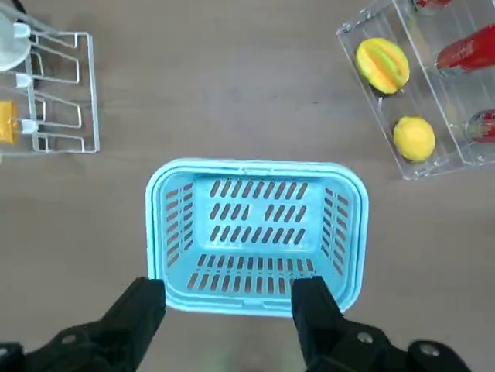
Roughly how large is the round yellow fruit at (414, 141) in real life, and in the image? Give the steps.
Actual span ≈ 8.2 cm
Opposite edges: (414, 116), (414, 162)
Span in pixels = 162 − 116 = 46 px
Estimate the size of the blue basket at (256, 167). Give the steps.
Actual span ≈ 32.3 cm
Opposite edges: (146, 234), (367, 241)
Span in pixels = √((367 − 146)² + (241 − 234)²) = 221 px
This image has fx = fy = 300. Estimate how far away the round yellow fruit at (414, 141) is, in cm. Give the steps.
Distance = focal length × actual span / span in pixels = 300 × 8.2 / 46 = 53.5 cm
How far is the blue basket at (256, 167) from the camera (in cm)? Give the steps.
Distance = focal length × actual span / span in pixels = 300 × 32.3 / 221 = 43.8 cm
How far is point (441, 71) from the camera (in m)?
0.472
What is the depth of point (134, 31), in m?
0.572
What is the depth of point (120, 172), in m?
0.619
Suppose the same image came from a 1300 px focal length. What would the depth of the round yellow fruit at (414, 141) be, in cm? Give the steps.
Distance = focal length × actual span / span in pixels = 1300 × 8.2 / 46 = 231.7 cm
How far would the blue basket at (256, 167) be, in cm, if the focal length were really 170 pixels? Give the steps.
Distance = focal length × actual span / span in pixels = 170 × 32.3 / 221 = 24.8 cm
